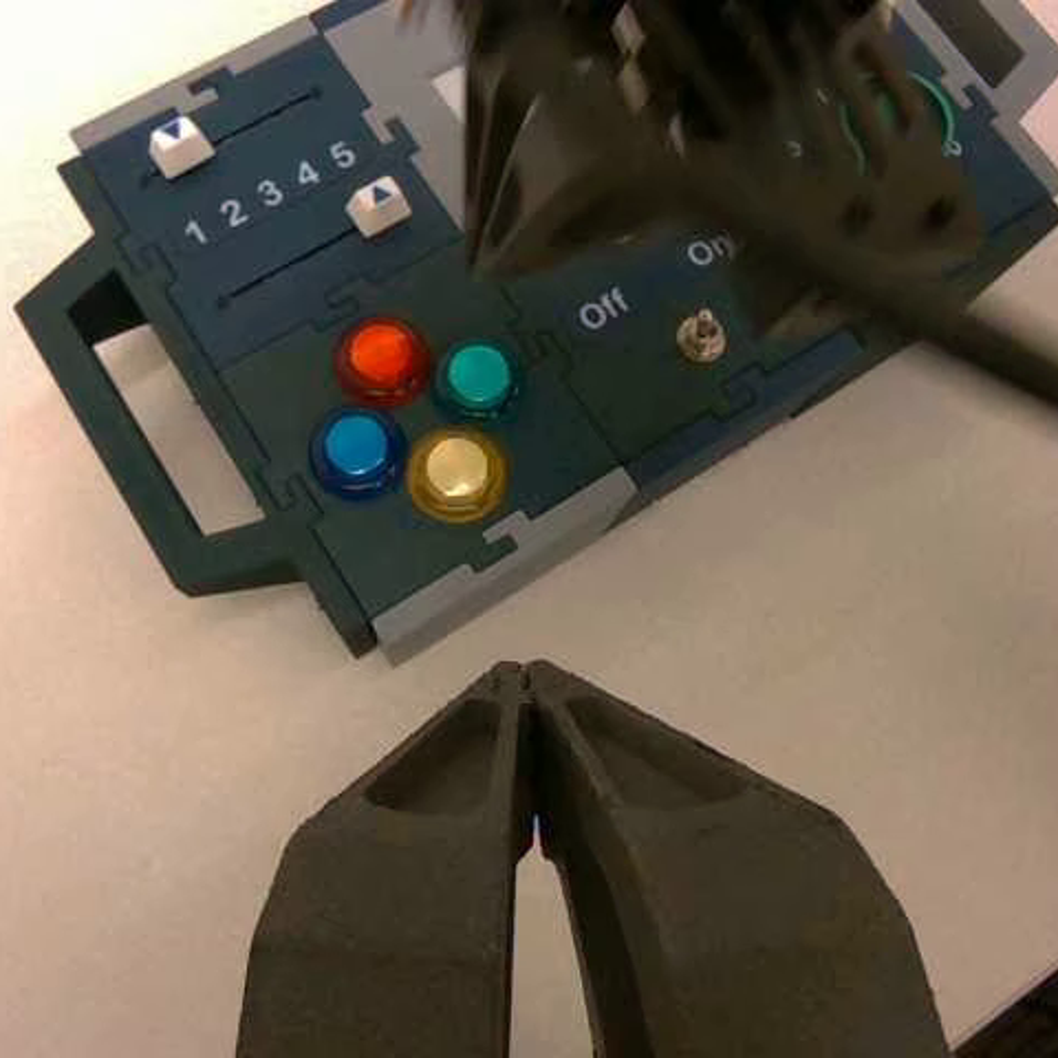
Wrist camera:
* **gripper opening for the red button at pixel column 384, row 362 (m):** 0.032
